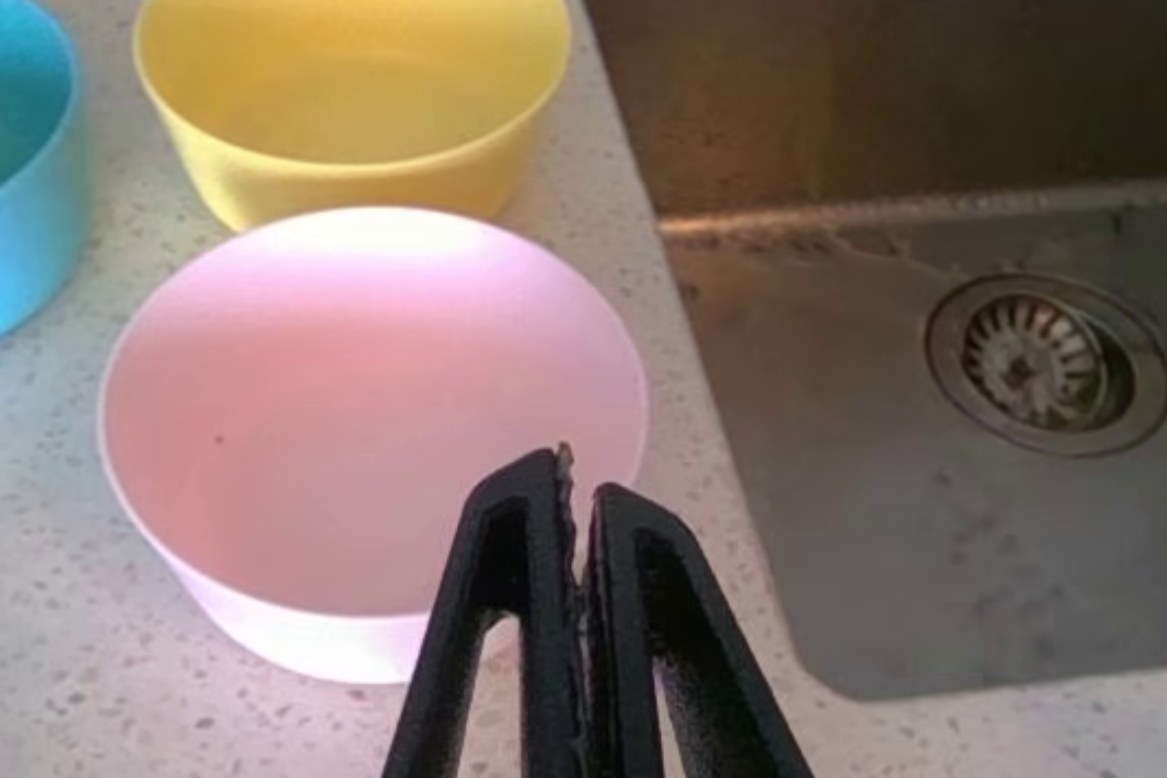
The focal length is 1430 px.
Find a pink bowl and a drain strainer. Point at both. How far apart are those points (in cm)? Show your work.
Pink bowl: pixel (368, 349), depth ~ 36.8 cm
Drain strainer: pixel (1049, 367), depth ~ 71.1 cm
Difference in the image plane ~ 32.8 cm
Depth difference = 71.1 - 36.8 = 34.3 cm
Distance = sqrt(difference in the image plane**2 + depth difference**2) = sqrt(32.8**2 + 34.3**2) = 47.5 cm
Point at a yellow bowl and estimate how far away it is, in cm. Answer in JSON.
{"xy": [349, 42], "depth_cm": 45.0}
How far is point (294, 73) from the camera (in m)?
0.45
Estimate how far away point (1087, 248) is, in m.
0.76
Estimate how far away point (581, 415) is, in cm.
33.9
